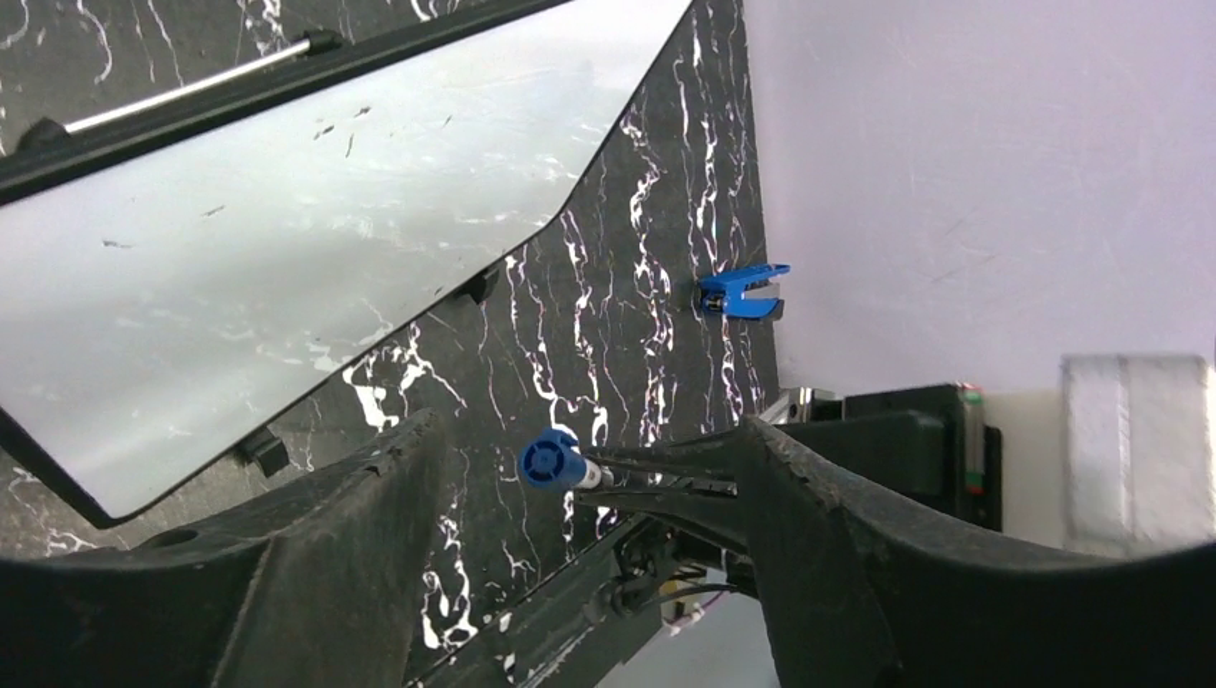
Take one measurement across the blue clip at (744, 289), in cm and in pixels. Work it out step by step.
Actual size ≈ 5.1 cm
Opposite edges: (744, 268), (744, 317)
Apparent size = 317 - 268 = 49 px
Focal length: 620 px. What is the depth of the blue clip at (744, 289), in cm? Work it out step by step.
Depth = focal length × actual size / apparent size = 620 × 5.1 / 49 = 64.5 cm
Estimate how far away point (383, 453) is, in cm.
10.6
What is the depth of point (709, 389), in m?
0.65
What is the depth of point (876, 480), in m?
0.18
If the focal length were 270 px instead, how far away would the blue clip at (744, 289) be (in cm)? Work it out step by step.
Depth = focal length × actual size / apparent size = 270 × 5.1 / 49 = 28.1 cm
